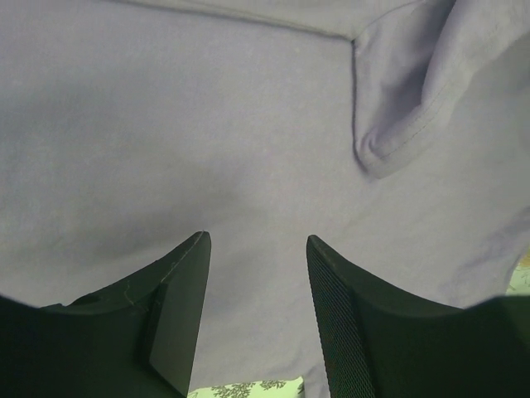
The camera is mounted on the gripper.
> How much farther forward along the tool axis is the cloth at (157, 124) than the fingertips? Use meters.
0.054 meters
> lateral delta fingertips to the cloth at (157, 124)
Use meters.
left 0.050 meters
